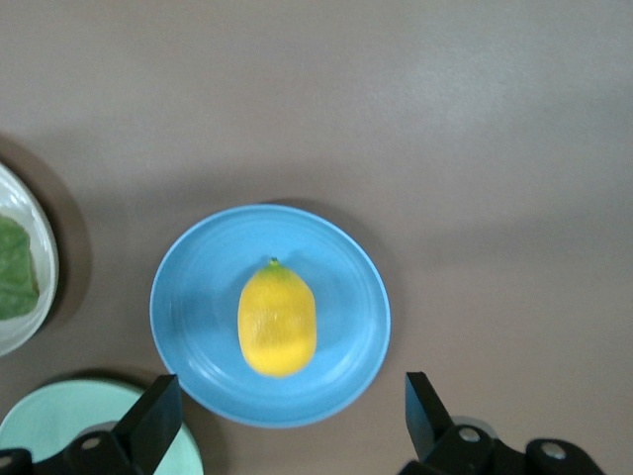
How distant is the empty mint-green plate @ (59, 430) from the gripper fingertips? My estimate: 34.2cm.
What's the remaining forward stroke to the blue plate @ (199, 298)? 16.5cm more.
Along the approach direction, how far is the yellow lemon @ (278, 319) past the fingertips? The yellow lemon @ (278, 319) is 11.1cm ahead.
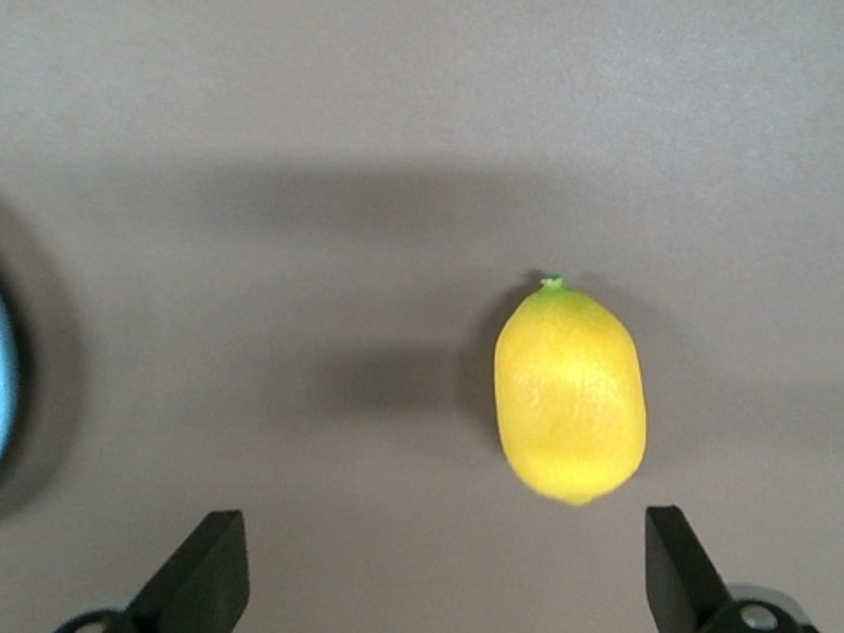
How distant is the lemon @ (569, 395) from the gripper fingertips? My estimate: 9.1cm.
